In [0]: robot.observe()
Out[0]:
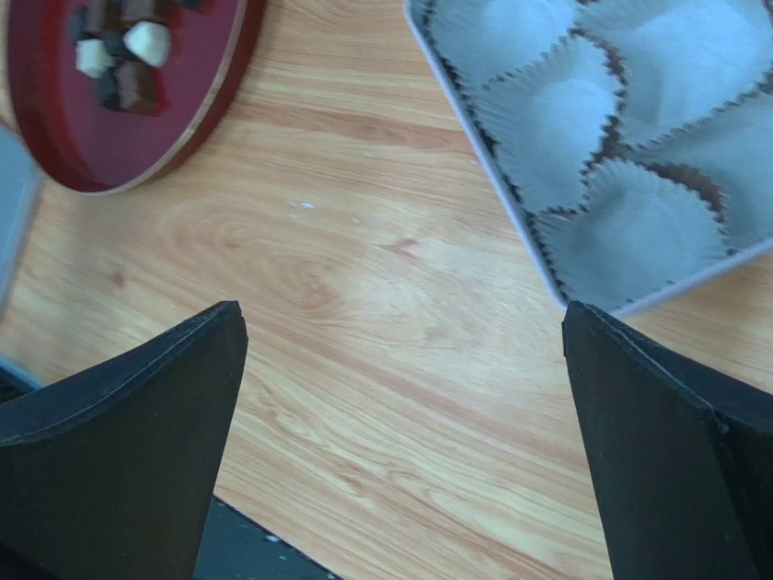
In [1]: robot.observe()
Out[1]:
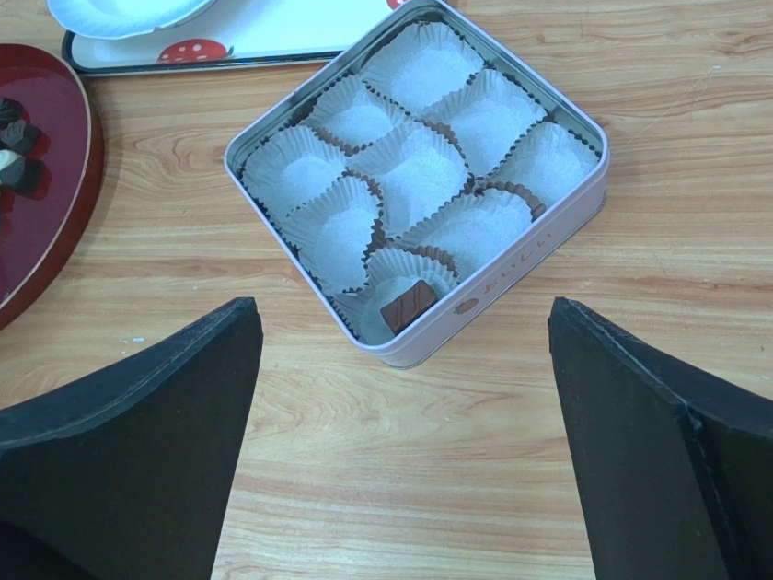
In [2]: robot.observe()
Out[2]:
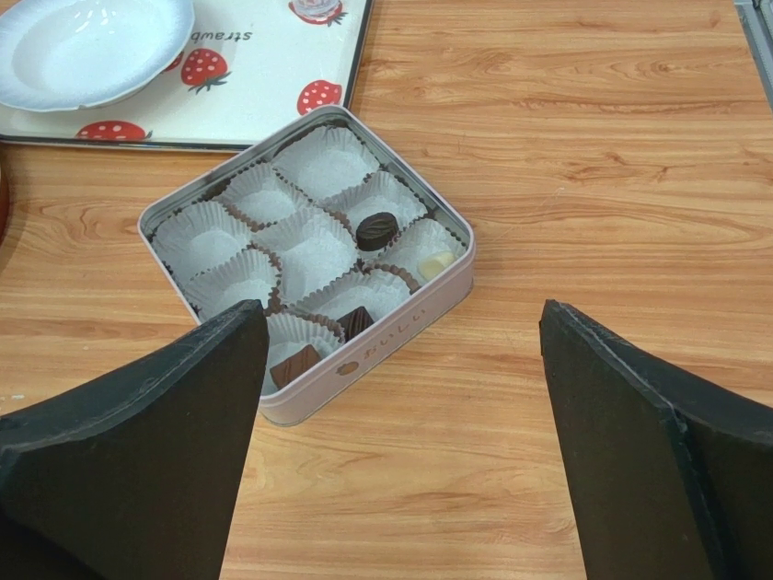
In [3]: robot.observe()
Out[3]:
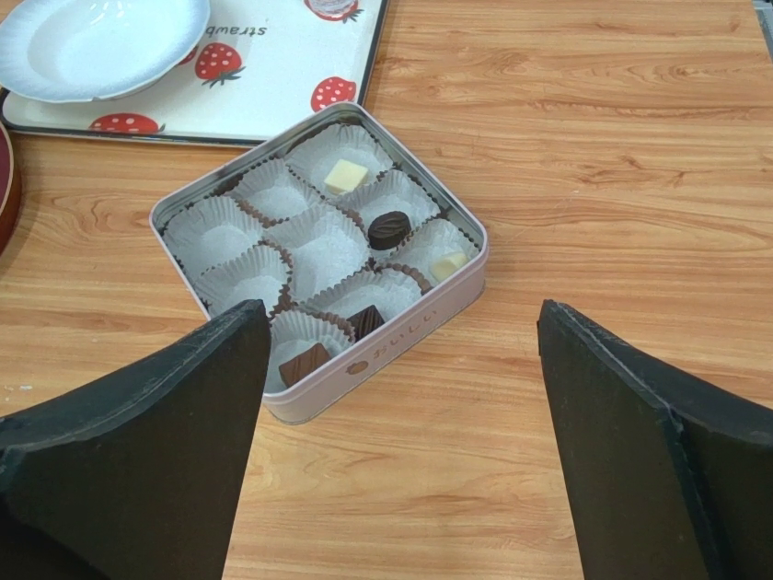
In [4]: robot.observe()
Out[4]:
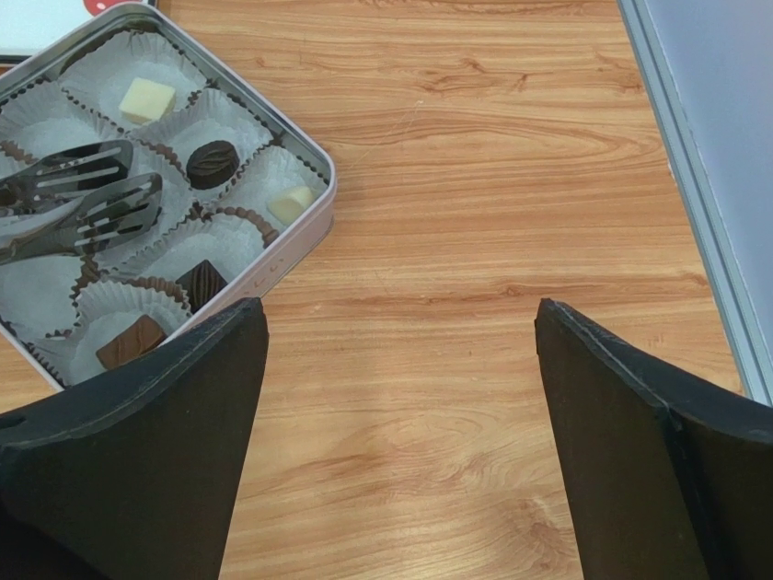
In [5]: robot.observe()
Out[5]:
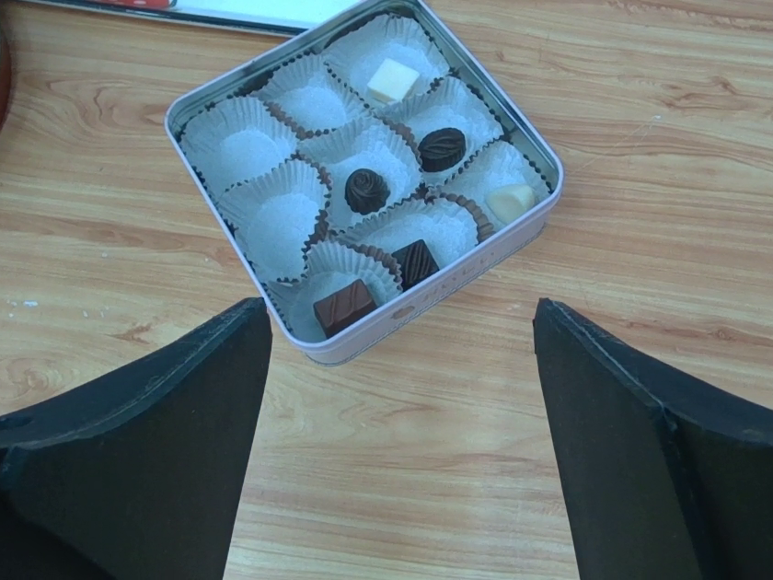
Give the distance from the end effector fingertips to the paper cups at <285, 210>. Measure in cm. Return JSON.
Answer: {"estimate_cm": 24.5}
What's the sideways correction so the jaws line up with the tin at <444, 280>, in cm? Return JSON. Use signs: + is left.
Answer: {"left_cm": -2.3}
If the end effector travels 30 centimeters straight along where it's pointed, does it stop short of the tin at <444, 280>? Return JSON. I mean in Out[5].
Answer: {"estimate": false}
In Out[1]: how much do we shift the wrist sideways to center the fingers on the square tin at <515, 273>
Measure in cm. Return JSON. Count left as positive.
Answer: {"left_cm": -6.6}
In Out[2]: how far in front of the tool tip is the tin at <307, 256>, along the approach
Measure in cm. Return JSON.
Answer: {"estimate_cm": 19.4}
